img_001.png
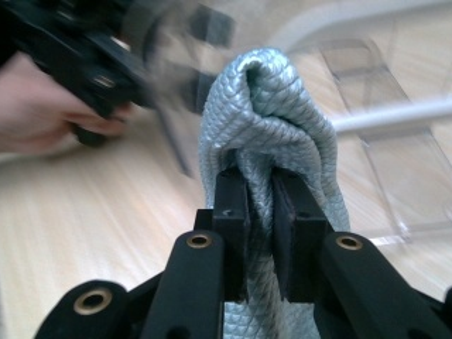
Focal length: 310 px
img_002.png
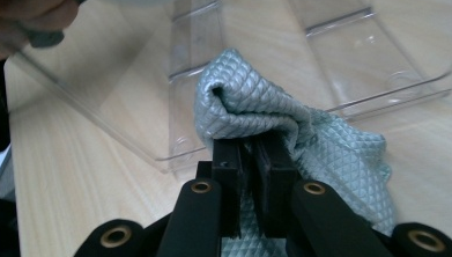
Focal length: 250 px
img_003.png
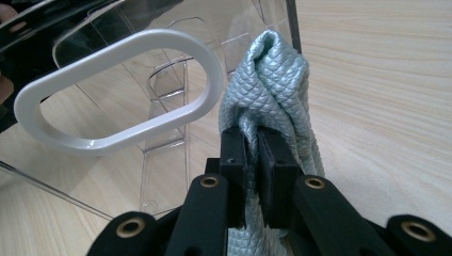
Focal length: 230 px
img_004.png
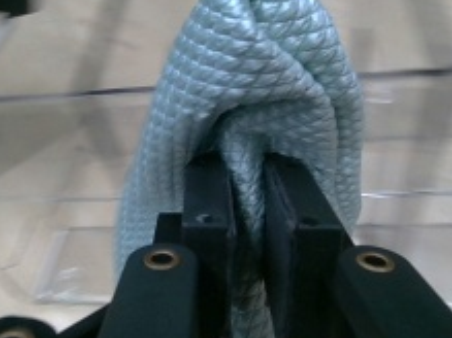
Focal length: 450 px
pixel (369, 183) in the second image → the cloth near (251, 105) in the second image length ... 4.7 cm
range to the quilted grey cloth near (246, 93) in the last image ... 8.9 cm
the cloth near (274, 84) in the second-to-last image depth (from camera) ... 8.8 cm
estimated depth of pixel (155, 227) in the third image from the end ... 6.3 cm
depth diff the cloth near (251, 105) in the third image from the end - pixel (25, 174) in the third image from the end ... -11.1 cm
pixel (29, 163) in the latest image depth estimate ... 27.6 cm
